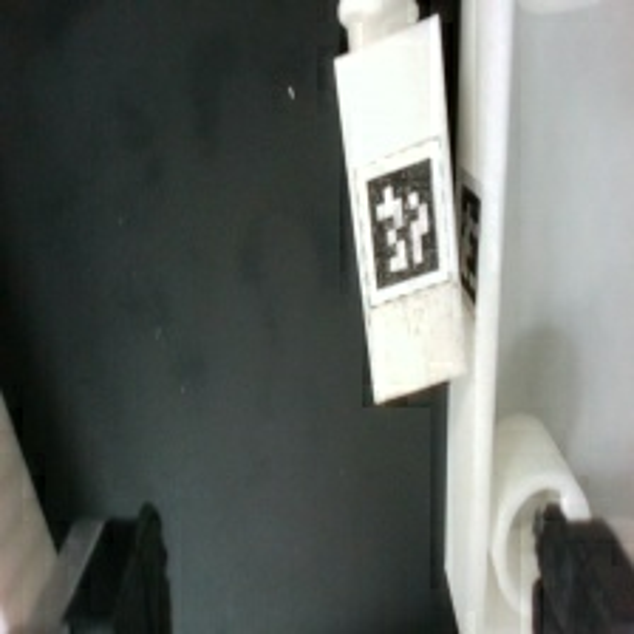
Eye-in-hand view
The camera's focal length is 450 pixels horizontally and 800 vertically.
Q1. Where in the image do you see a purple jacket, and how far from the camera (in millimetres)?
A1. The camera can't see the purple jacket from here.

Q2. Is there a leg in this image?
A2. Yes.

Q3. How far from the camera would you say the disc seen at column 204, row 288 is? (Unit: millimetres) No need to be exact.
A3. I don't see any disc in this image.

